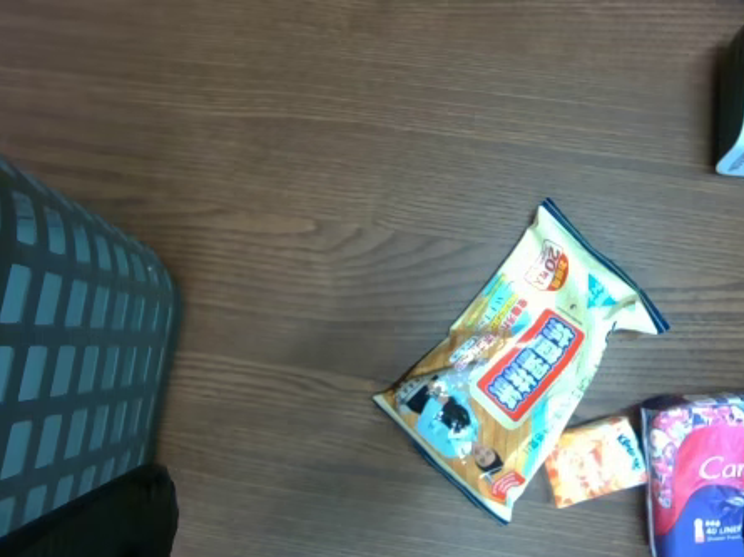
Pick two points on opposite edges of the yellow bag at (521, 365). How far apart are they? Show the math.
Real size ≈ 20.3 cm
Opposite edges: (435, 465), (611, 263)
Size in pixels = √((611 - 435)² + (465 - 263)²) = 268 px
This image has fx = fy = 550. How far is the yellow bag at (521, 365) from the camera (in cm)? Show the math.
Distance = focal length · real size / size in pixels = 550 · 20.3 / 268 = 41.7 cm
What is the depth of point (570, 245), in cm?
42.3
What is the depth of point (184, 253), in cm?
45.3
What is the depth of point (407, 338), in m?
0.449
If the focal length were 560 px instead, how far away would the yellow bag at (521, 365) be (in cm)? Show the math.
Distance = focal length · real size / size in pixels = 560 · 20.3 / 268 = 42.4 cm
